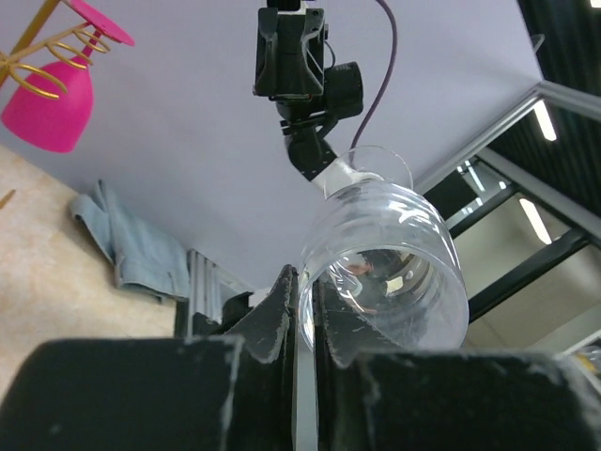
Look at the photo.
Does the spot at [356, 129] or the spot at [229, 54] sit farther from the camera? Use a full sentence. Between the spot at [229, 54] and the spot at [356, 129], the one that lies farther from the camera is the spot at [356, 129].
Is the spot at [38, 384] out past 70 millimeters from the camera? Write 1 for yes and 0 for no. 0
The spot at [554, 258] or the spot at [50, 318], farther from camera? Use a full sentence. Measured from the camera, the farther of the spot at [554, 258] and the spot at [50, 318] is the spot at [554, 258].
Please report the distance between the lens and the spot at [209, 334]. No need to be exact. Tell me briefly. The spot at [209, 334] is at a depth of 763 millimeters.
What depth does the camera see the spot at [215, 217] at? No need to be exact. Tell me briefly. The spot at [215, 217] is at a depth of 911 millimeters.
